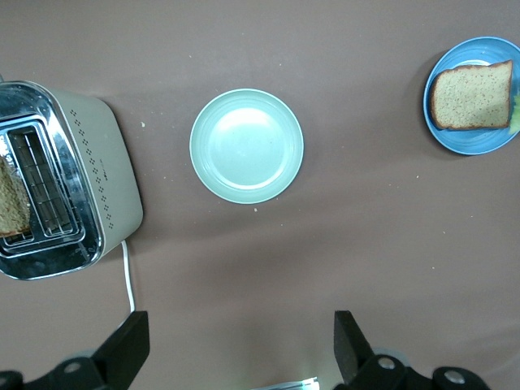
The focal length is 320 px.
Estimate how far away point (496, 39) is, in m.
0.541
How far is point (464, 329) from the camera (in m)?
0.666
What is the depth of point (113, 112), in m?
0.552
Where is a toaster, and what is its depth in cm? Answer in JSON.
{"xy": [62, 145], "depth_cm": 38.6}
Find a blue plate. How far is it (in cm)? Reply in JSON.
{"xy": [483, 50], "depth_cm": 55.3}
